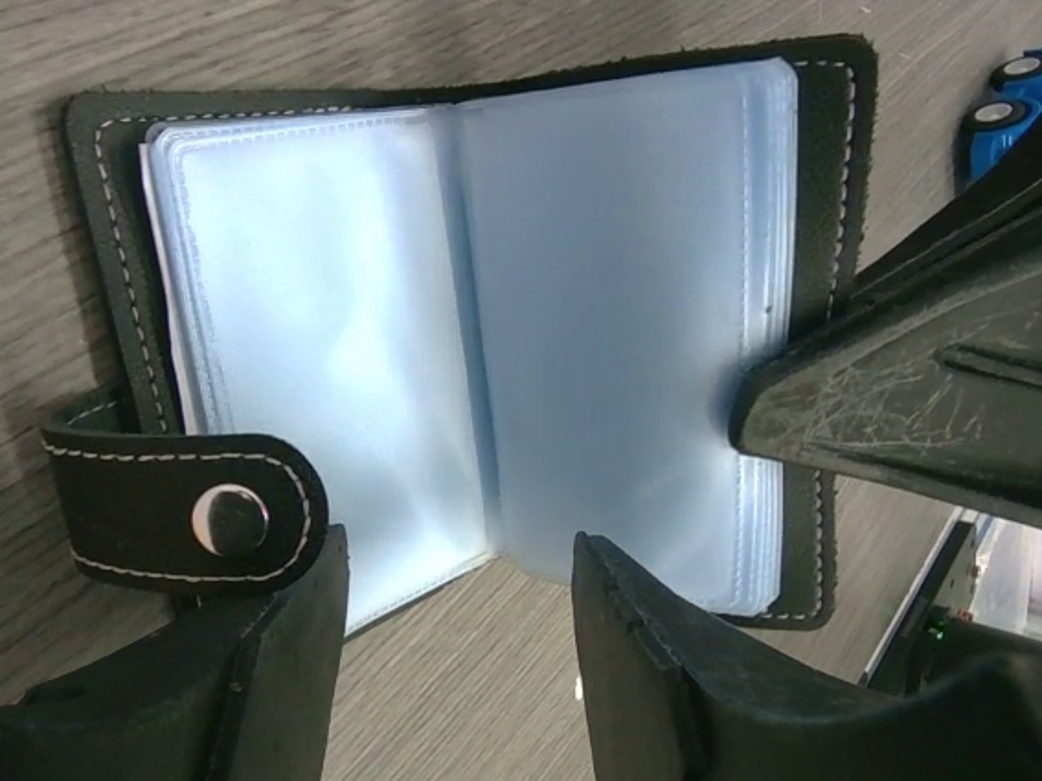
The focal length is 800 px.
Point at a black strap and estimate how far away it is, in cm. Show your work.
Location: (195, 509)
Edge pixels: (51, 468), (319, 548)
Size in the image = sqrt((319 - 51)^2 + (548 - 468)^2) = 280 px
Physical size: about 3.9 cm
Depth = focal length * physical size / size in the image = 800 * 3.9 / 280 = 11.1 cm
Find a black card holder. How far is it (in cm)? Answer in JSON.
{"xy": [125, 555], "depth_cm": 10.8}
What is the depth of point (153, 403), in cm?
12.4
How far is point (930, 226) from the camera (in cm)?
14.3
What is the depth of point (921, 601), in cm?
46.6
